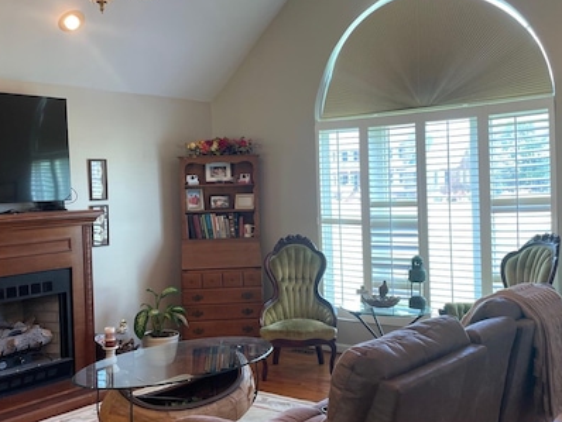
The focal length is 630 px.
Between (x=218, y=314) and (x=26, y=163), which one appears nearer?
(x=26, y=163)

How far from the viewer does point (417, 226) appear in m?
5.43

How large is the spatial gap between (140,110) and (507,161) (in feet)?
10.7

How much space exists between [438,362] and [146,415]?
1736 millimetres

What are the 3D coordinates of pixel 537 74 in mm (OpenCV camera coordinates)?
(1929, -1035, 4837)

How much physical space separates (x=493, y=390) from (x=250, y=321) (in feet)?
11.5

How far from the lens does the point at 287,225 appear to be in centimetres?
614

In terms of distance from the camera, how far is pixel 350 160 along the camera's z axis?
5789 millimetres

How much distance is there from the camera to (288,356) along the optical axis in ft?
19.2

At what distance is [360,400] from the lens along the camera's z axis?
2.05 metres

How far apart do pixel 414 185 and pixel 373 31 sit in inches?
55.8

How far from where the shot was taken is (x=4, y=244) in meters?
4.36

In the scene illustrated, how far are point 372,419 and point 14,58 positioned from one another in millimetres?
3967

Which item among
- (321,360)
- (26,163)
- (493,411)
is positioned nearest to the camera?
(493,411)

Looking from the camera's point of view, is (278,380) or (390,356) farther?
(278,380)

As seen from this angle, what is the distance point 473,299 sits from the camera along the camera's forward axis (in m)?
5.20

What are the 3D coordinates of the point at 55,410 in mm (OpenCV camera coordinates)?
(-1603, 1416, 4405)

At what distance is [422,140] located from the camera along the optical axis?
5374mm

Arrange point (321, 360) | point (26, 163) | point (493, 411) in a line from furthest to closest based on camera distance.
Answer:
point (321, 360) > point (26, 163) > point (493, 411)

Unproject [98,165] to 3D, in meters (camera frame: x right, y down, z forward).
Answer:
(-1.62, -0.40, 5.48)

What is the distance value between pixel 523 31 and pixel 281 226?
2715mm

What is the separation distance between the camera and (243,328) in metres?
5.87
